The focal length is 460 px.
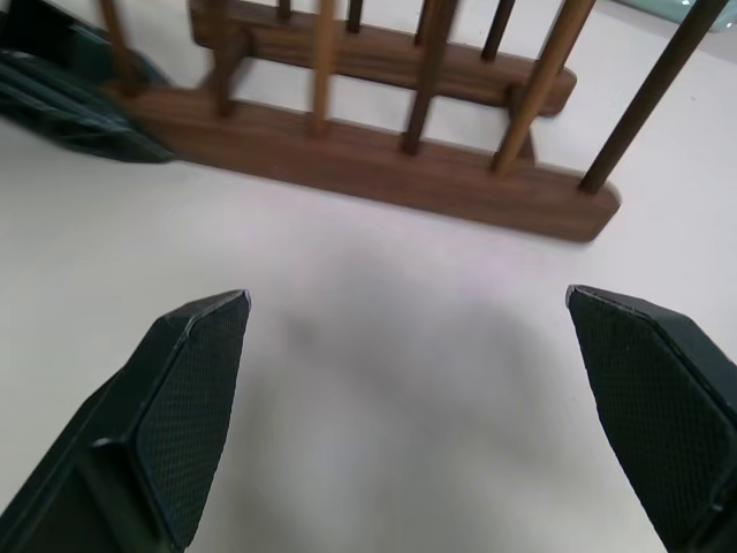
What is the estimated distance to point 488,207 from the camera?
17.6cm

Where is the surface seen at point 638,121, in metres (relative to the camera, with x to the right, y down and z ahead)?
(0.092, -0.051, 0.150)

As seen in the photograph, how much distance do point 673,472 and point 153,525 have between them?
76mm

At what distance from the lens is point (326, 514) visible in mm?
106

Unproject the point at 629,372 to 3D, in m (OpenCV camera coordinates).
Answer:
(0.047, 0.017, 0.079)

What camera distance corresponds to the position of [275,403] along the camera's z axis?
0.119 meters

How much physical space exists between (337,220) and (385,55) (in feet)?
0.390

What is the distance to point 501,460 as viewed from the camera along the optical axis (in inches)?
4.63

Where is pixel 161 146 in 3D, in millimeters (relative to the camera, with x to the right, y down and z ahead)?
(-78, -50, 176)

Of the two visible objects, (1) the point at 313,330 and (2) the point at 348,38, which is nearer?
(1) the point at 313,330

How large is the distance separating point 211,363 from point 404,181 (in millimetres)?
116

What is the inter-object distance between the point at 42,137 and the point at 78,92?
0.028 metres

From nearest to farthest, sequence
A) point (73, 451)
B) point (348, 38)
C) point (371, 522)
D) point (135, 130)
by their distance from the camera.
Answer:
point (73, 451), point (371, 522), point (135, 130), point (348, 38)

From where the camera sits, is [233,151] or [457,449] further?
[233,151]

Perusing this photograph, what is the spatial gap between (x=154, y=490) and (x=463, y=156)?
0.154 meters

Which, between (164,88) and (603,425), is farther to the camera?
(164,88)

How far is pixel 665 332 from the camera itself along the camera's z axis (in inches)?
2.82

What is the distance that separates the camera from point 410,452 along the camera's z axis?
119mm

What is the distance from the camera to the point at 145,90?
0.181m

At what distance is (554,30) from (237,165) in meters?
0.122

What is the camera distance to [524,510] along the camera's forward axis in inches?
4.28

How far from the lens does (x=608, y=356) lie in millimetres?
87

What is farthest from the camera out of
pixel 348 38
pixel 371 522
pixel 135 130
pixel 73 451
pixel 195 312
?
pixel 348 38
